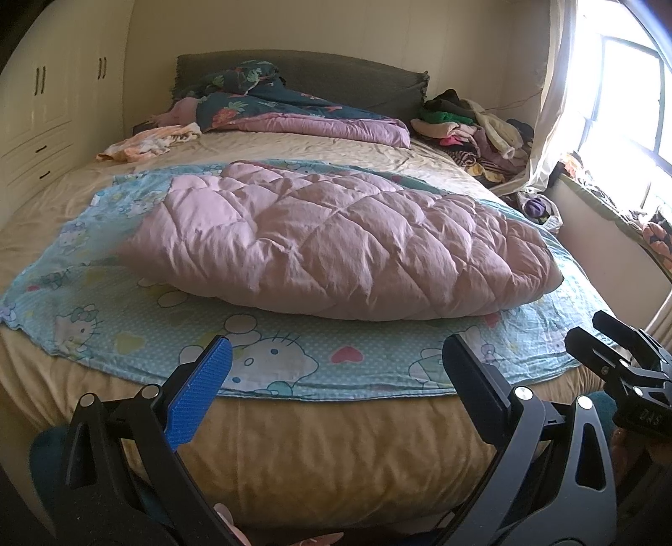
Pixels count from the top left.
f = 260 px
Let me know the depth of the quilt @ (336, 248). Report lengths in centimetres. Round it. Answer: 23 centimeters
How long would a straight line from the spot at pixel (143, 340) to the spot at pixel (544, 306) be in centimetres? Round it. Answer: 59 centimeters
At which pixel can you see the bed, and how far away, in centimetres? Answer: (294, 454), 17 centimeters
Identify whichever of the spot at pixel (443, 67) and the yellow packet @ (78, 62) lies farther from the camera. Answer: I can't tell, because I don't see any yellow packet.
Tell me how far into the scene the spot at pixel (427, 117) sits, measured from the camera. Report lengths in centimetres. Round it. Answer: 174 centimeters
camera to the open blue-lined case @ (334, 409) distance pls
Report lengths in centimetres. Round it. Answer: No open blue-lined case in view, so I can't say.
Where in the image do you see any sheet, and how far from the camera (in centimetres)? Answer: (139, 319), 22 centimeters
